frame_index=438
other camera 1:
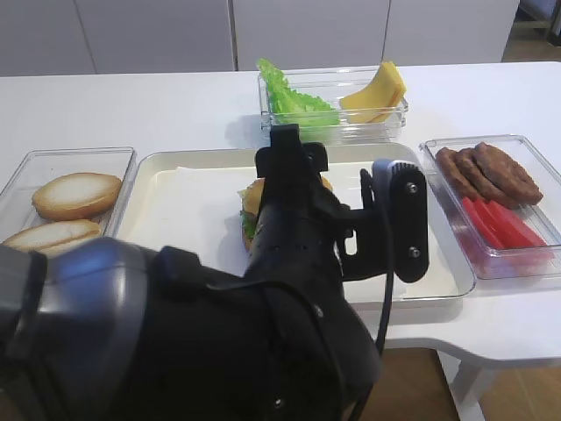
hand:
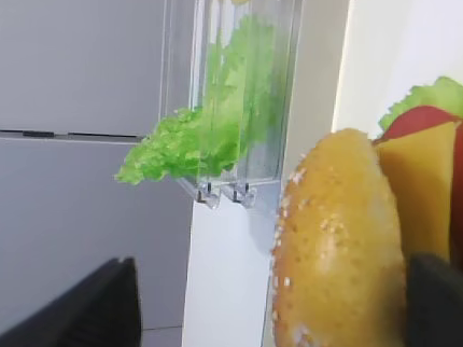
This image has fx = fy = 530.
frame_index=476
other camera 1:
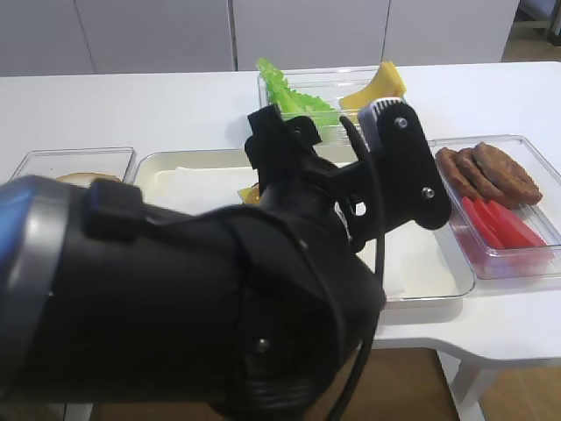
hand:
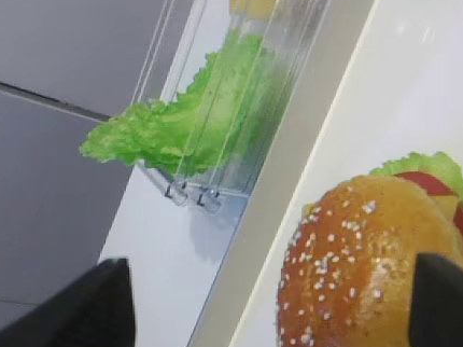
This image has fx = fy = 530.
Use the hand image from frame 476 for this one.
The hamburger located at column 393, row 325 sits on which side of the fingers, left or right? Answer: Relative to the end effector, the hamburger located at column 393, row 325 falls on the right.
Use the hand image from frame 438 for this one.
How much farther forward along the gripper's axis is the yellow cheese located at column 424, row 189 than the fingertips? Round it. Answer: Along the tool axis, the yellow cheese located at column 424, row 189 sits beyond the tool tip by 5 centimeters.
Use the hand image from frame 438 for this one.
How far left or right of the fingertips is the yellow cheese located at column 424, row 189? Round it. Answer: For the fingers to line up with the yellow cheese located at column 424, row 189, the hand should shift 5 centimeters right.
